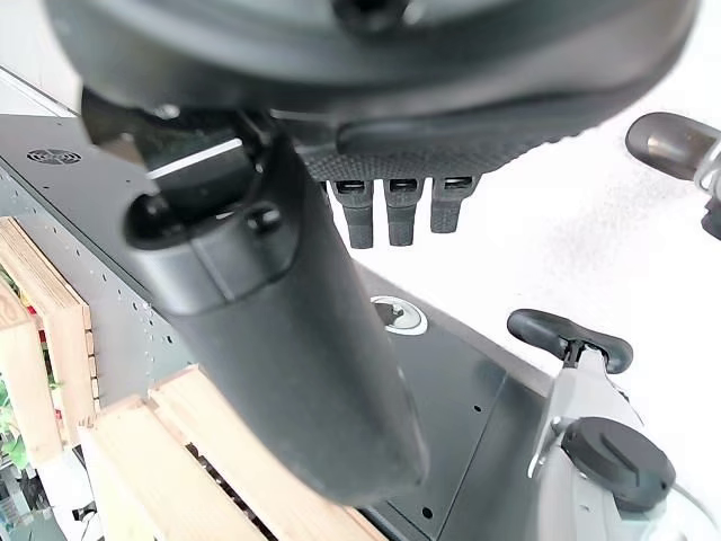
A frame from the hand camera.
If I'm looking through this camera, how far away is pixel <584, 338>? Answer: 0.561 meters
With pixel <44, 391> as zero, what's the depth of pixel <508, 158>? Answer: -0.542 meters
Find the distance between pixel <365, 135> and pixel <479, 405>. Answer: 0.548 meters
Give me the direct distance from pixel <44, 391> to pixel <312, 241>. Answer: 0.826 meters
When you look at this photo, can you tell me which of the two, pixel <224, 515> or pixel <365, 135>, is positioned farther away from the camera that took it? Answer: pixel <224, 515>
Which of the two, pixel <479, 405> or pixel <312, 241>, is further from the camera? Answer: pixel <479, 405>
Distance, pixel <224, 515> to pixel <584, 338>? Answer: 0.566 meters
